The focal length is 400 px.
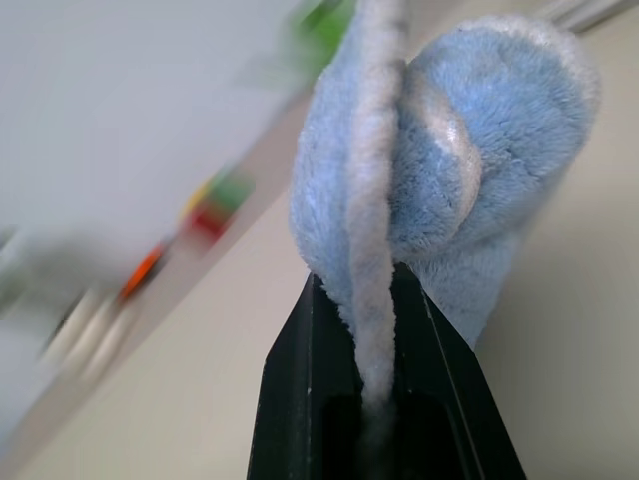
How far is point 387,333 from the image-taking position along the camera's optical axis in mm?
62

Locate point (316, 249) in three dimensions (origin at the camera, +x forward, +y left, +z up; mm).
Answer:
(69, 0, -2)

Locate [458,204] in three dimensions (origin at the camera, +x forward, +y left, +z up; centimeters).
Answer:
(7.8, -2.9, 0.7)

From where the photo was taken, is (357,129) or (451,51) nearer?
(357,129)

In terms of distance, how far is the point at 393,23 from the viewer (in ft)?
0.210

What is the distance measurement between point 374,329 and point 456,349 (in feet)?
0.046

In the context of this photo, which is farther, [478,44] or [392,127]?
[478,44]

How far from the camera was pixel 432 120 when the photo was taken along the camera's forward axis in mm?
77

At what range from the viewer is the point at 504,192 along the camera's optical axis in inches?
3.81

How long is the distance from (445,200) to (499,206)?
29 mm

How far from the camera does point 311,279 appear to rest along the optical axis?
0.074 meters

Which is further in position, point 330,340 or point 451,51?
point 451,51

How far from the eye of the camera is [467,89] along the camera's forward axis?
9.3cm

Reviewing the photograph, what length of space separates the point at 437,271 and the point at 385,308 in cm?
4.6

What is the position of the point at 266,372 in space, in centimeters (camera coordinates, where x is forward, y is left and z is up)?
(6.3, 0.8, -2.1)

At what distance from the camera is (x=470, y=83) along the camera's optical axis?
0.093 m

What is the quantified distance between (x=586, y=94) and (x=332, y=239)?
0.241 feet

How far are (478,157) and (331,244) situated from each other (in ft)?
0.127

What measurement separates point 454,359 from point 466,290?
54 millimetres

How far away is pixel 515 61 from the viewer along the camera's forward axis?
9.2cm

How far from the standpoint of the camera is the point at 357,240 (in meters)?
0.060
